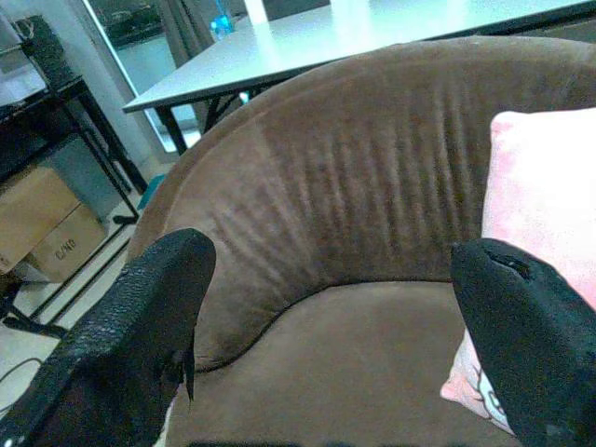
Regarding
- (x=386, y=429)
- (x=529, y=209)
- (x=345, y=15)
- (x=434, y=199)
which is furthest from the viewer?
(x=345, y=15)

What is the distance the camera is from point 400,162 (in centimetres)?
59.9

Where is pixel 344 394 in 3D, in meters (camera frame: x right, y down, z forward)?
(0.056, 0.240, 0.535)

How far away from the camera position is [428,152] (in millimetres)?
582

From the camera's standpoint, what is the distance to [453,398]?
0.482m

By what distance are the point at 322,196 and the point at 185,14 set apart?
137.7 centimetres

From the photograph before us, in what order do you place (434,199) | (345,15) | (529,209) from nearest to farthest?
1. (529,209)
2. (434,199)
3. (345,15)

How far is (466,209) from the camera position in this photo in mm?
584

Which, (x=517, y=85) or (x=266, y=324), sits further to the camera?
(x=266, y=324)

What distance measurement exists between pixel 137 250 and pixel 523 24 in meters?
0.714

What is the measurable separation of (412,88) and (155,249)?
1.890ft

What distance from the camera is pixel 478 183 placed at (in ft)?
1.861

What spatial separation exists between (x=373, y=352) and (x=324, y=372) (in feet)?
0.266

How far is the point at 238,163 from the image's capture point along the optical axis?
0.635 metres

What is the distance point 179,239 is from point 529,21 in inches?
28.62

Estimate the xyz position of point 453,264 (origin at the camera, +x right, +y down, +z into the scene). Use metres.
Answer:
(0.039, 0.011, 0.100)

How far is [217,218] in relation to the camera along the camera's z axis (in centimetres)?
61.5

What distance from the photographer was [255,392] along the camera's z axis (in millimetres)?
583

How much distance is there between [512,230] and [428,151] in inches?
8.37

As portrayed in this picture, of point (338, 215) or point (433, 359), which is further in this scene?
point (338, 215)

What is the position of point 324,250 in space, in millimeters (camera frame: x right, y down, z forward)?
(37, 47, 678)

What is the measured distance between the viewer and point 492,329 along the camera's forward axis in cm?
7.9
